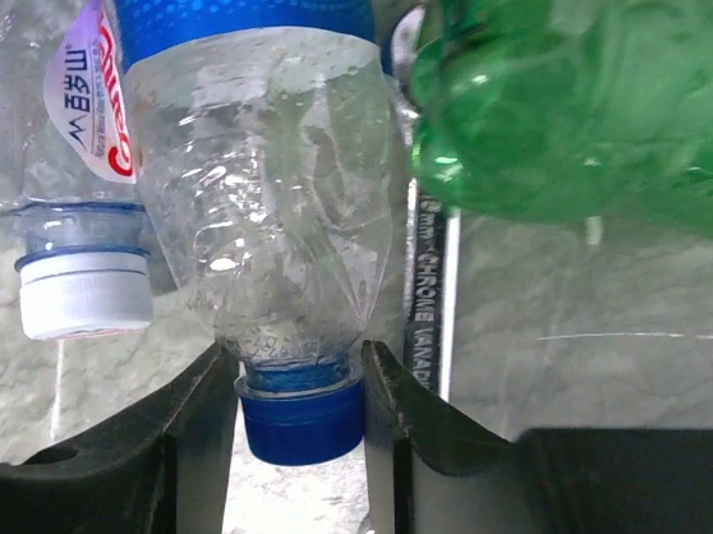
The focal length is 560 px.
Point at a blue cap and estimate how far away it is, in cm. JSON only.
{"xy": [304, 427], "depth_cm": 12.6}
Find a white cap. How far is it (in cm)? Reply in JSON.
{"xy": [86, 295], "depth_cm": 13.3}
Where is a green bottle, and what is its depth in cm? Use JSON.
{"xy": [639, 97], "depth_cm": 8.4}
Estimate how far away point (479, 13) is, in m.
0.09
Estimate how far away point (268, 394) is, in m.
0.13
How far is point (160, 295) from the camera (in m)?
0.17
